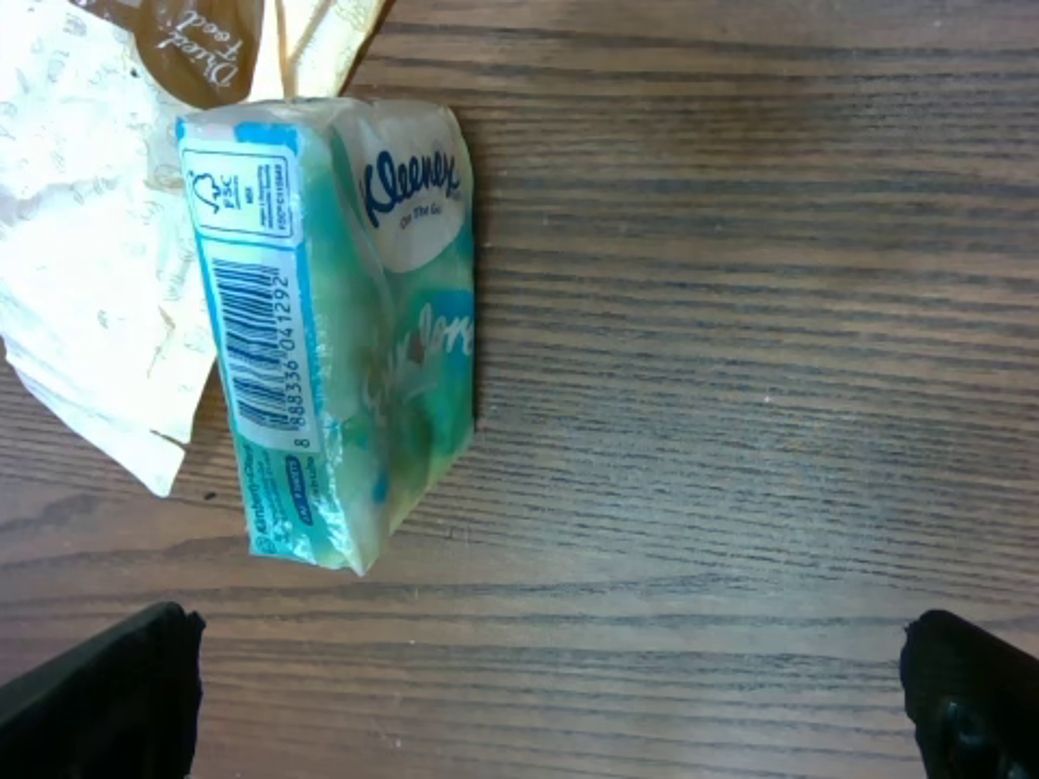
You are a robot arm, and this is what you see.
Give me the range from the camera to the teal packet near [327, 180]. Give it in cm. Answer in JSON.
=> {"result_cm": 9}
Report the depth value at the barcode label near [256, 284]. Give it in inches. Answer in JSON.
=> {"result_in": 4}
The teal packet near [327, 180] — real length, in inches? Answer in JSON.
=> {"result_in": 3}
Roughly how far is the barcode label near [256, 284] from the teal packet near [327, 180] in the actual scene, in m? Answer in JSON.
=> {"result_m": 0.02}
